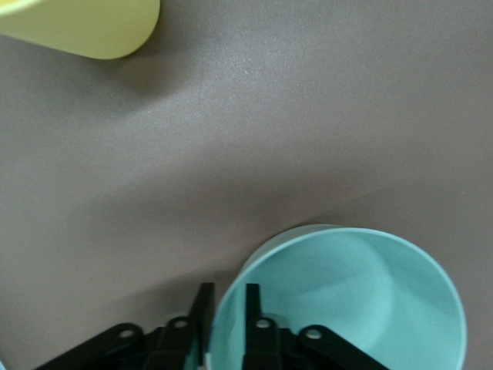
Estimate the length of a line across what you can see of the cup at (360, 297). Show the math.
Real span: about 10.4 cm
Opposite edges: (223, 297), (458, 297)
Span in pixels = 458 - 223 = 235 px
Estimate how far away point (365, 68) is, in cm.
15.5
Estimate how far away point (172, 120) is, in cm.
15.6
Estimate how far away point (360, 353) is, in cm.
9.9
